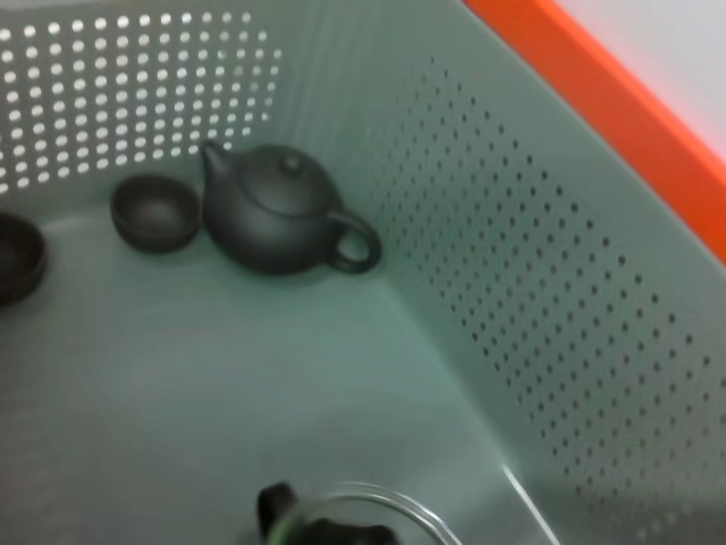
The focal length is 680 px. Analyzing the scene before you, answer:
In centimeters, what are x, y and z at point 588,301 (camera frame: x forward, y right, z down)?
(31.4, 9.9, 1.1)

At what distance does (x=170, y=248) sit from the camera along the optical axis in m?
0.390

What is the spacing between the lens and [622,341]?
0.305m

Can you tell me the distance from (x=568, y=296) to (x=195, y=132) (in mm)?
228

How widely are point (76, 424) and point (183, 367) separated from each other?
0.057 metres

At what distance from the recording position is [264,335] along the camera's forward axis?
15.02 inches

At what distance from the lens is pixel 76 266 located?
372 mm

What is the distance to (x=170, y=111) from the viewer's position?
14.85 inches

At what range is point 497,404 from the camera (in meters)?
0.381

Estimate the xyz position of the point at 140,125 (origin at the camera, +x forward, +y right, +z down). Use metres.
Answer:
(0.376, -0.125, -0.082)

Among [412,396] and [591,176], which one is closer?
[591,176]

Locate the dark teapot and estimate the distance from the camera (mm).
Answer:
(278, 218), 372 mm

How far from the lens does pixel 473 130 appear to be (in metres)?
0.339

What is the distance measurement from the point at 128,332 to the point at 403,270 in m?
0.160

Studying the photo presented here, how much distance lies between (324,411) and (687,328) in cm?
18.1

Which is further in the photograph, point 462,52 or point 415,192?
point 415,192

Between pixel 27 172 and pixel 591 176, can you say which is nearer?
pixel 591 176

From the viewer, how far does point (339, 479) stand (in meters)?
0.344
